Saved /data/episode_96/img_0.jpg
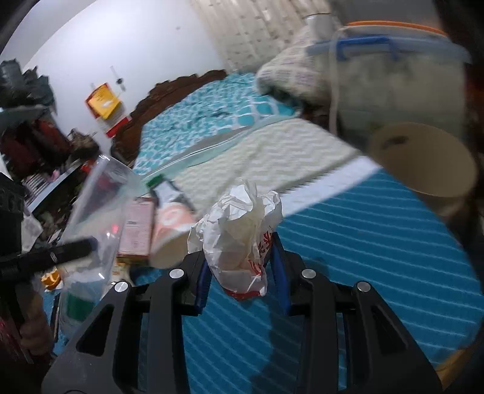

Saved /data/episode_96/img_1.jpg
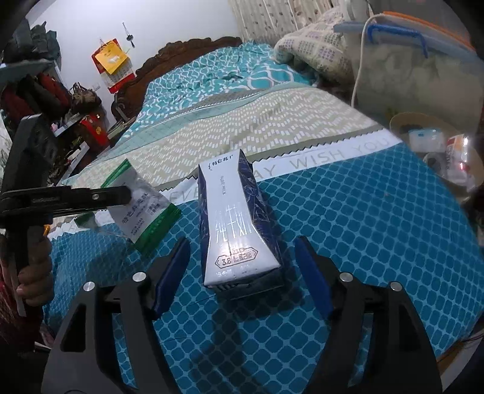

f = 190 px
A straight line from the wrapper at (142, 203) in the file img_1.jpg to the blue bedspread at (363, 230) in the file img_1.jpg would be 8.5 inches long.
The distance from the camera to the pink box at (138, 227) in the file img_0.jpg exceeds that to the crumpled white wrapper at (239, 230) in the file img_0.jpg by 6.8 inches.
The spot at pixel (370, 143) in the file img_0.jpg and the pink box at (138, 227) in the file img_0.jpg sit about 16.3 inches from each other.
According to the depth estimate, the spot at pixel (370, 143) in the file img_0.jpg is 10.2 inches from the camera.
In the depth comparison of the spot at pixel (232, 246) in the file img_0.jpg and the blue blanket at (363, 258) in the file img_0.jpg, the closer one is the spot at pixel (232, 246) in the file img_0.jpg.
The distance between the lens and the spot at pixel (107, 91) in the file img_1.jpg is 62.7 inches.
